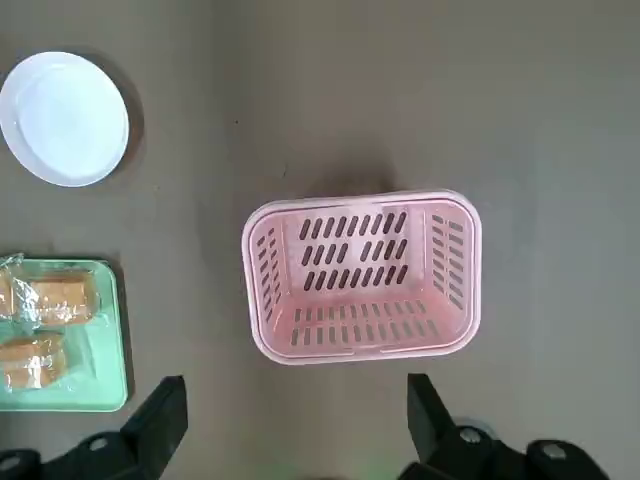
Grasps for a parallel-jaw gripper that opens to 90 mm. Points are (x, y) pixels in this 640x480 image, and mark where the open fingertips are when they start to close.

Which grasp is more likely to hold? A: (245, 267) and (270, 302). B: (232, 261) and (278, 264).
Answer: B

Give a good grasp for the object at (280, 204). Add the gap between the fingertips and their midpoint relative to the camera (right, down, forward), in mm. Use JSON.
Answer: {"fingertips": [[350, 186], [356, 212]], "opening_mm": 33, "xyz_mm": [39, -51, 468]}

